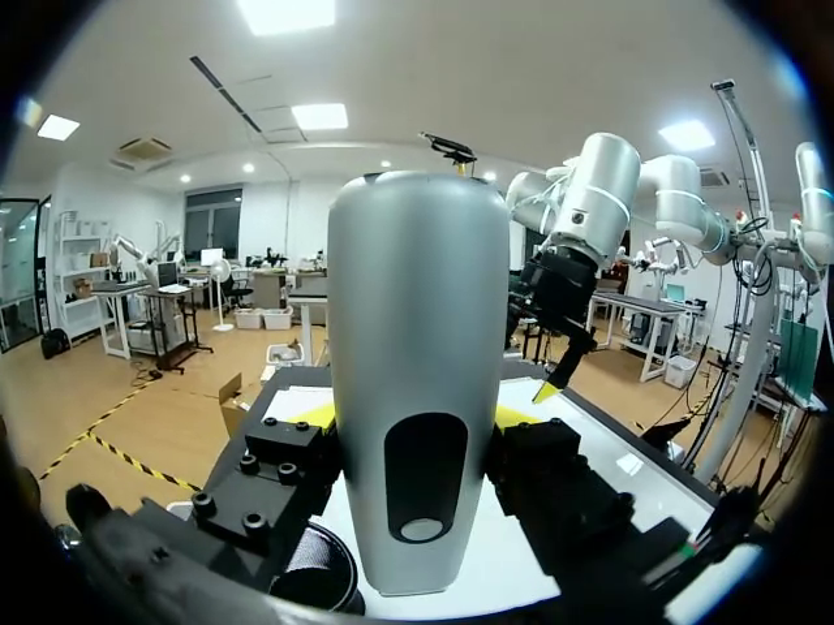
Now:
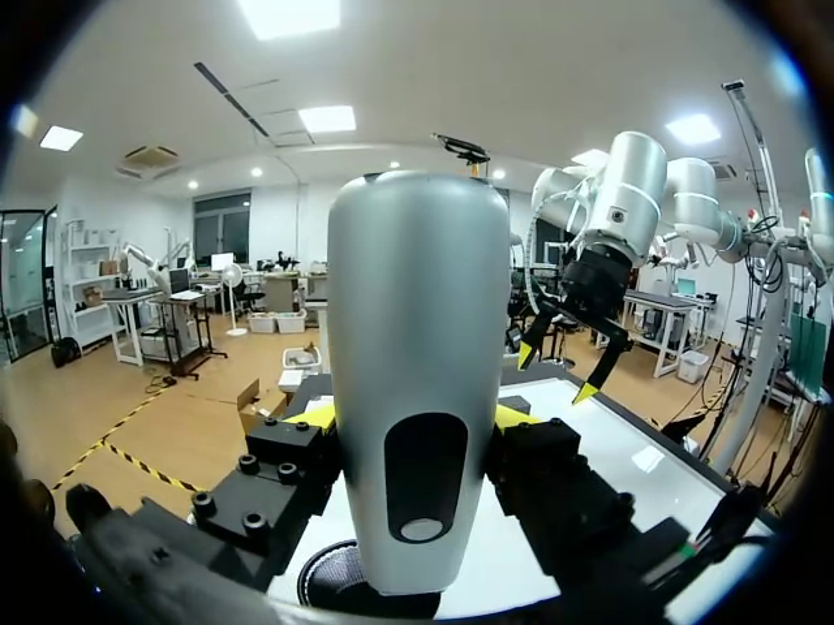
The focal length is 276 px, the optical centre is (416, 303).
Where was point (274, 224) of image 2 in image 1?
[264, 220]
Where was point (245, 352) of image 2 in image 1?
[231, 347]
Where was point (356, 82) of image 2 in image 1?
[349, 80]
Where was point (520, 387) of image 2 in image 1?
hidden
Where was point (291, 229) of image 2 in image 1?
[281, 226]
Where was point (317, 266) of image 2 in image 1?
[305, 263]
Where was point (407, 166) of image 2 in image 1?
[401, 165]
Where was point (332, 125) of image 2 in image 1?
[325, 123]
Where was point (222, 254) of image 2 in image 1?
[211, 249]
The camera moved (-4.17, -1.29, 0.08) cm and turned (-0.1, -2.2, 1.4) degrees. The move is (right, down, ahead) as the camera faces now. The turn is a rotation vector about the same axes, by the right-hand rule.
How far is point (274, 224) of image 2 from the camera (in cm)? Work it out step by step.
Same point in image 1: (264, 220)
Lens distortion: too large to triangulate
Estimated depth ≈ 478.2 cm
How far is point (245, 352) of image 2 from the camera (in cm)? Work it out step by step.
Same point in image 1: (231, 347)
Lens distortion: too large to triangulate
Estimated depth ≈ 259.8 cm
